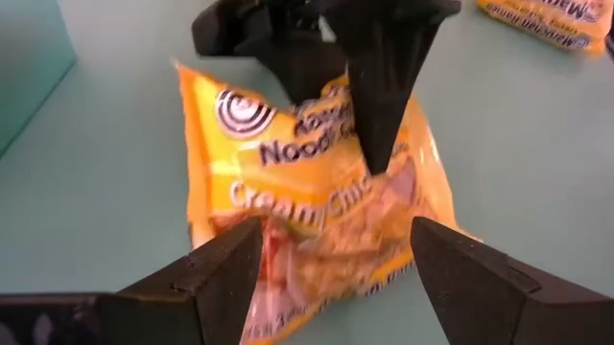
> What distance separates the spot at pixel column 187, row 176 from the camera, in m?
0.17
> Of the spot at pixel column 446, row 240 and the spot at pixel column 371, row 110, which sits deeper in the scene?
spot at pixel column 371, row 110
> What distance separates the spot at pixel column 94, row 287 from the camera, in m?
0.13
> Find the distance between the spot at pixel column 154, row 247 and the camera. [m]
0.14
